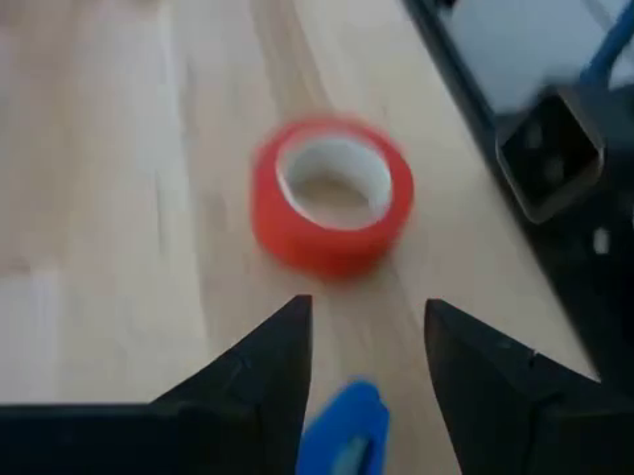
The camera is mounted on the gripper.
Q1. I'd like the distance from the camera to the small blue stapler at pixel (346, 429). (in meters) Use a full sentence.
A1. The small blue stapler at pixel (346, 429) sits 0.126 m from the camera.

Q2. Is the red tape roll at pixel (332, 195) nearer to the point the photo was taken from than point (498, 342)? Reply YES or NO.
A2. NO

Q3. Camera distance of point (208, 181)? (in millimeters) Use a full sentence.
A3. The range from the camera to point (208, 181) is 181 mm.

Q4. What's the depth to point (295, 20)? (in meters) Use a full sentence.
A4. The depth of point (295, 20) is 0.242 m.

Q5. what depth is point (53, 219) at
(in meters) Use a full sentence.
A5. Along the camera's viewing axis, point (53, 219) is 0.162 m out.

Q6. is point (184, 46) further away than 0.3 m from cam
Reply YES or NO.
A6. NO

